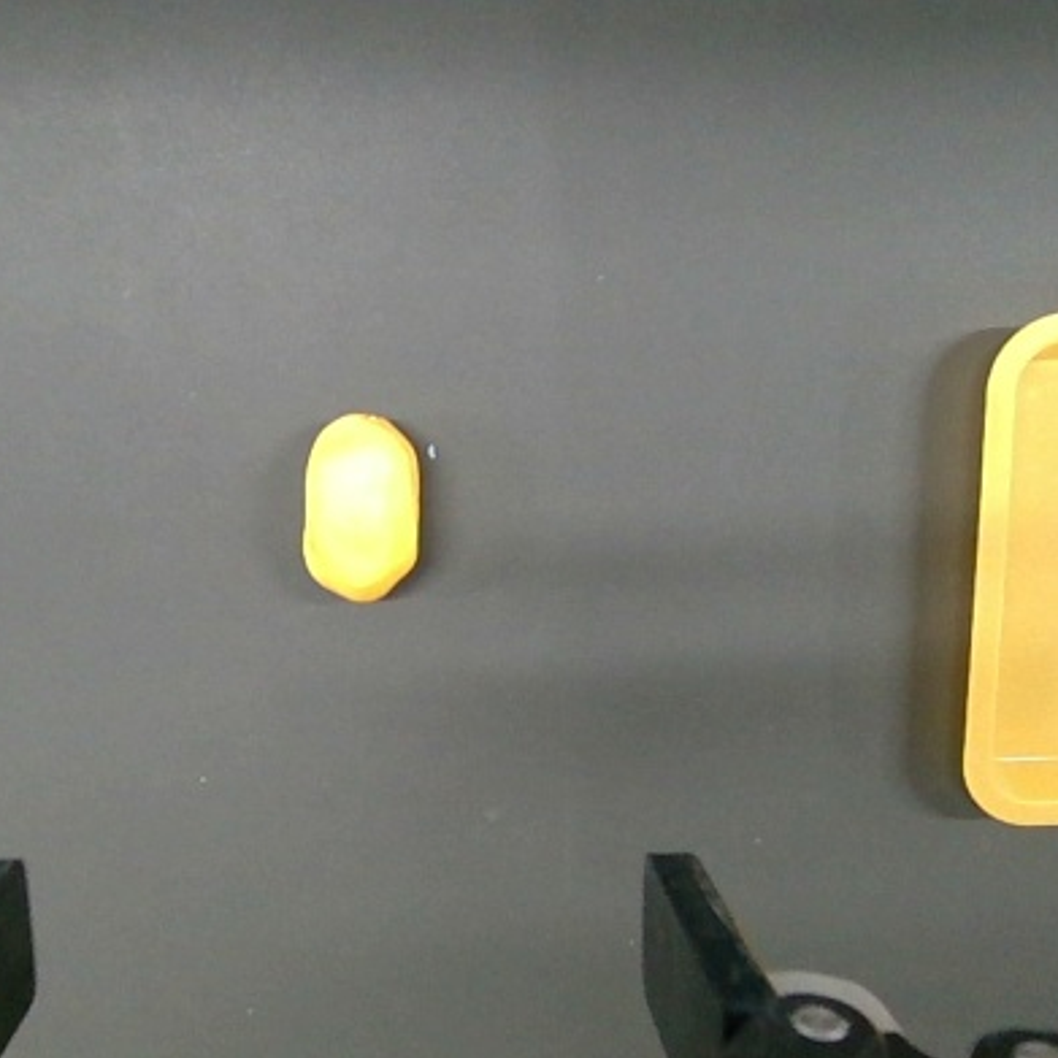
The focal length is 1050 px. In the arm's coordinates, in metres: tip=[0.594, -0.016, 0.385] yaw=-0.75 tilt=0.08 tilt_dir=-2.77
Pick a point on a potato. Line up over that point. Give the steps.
Potato: at (363, 510)
Going straight down, the gripper lands at: (408, 546)
Gap right in the image ≈ -0.020 m
Gap up in the image ≈ 0.020 m
Image right, in the arm's axes = (cos(yaw), sin(yaw)) = (cos(-0.75), sin(-0.75)) = (0.732, -0.682)
Image up, in the arm's axes = (-sin(yaw), cos(yaw)) = (0.682, 0.732)
Move = gap right · image right + gap up · image up = -0.020 · (0.732, -0.682) + 0.020 · (0.682, 0.732) = (-0.001, 0.028) m
Goal = tip + move = (0.594, -0.016) + (-0.001, 0.028) = (0.593, 0.012) m
Length of the move = √((-0.001)² + 0.028²) = 0.028 m
Already lined up (within 0.02 m)? 0.028 ≥ 0.02, so no
